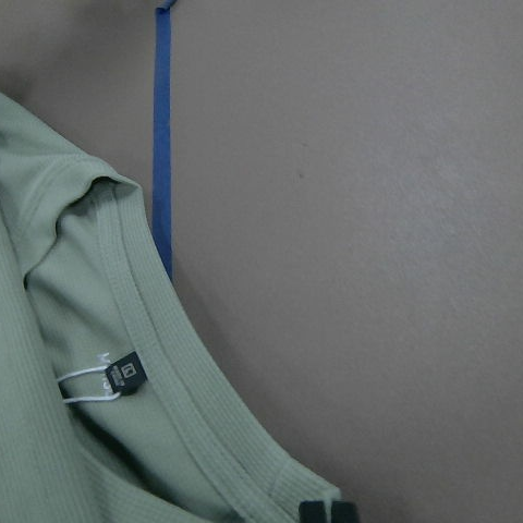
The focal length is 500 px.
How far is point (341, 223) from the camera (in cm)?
24.1
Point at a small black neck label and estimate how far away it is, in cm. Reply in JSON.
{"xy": [124, 373], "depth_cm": 21.4}
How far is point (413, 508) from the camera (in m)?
0.179
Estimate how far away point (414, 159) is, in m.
0.255
